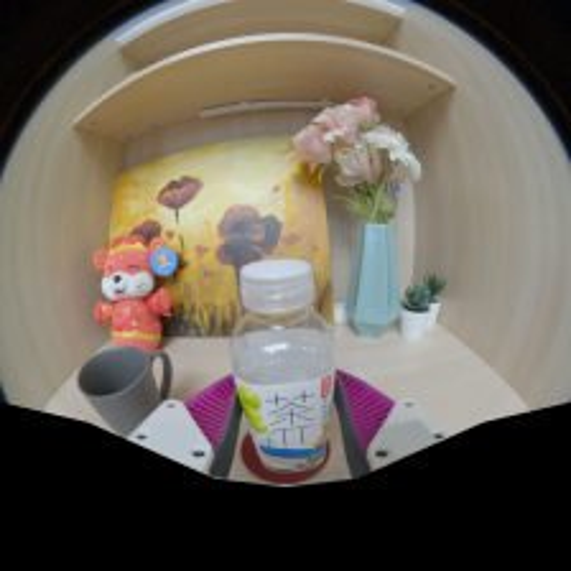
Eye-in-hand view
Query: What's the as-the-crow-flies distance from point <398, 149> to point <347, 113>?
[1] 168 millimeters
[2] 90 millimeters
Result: 2
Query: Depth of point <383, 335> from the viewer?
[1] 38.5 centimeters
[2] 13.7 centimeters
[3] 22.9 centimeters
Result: 1
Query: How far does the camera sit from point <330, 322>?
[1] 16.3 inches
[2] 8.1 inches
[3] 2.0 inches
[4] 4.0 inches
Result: 1
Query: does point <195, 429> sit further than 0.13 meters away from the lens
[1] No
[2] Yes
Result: 1
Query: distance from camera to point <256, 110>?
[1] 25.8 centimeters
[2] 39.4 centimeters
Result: 2
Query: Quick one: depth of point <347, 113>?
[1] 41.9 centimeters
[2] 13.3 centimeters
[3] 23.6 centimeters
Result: 3
